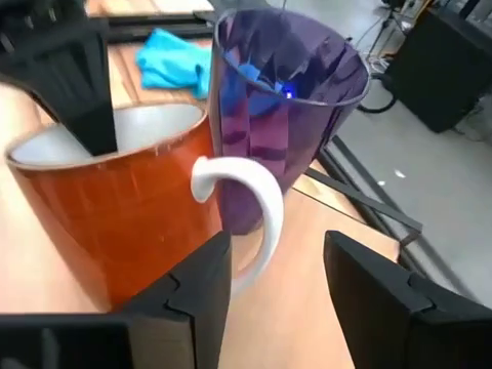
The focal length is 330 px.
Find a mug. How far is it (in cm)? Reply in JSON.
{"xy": [123, 203], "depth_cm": 14.0}
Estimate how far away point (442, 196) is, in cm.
193.7
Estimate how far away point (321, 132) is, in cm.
17.8
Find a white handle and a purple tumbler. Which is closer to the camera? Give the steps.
White handle: pixel (241, 169), depth ≈ 14.9 cm
Purple tumbler: pixel (289, 71), depth ≈ 22.6 cm
Compare the depths: 14.9 < 22.6
Closer to the camera: white handle
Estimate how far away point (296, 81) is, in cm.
22.8
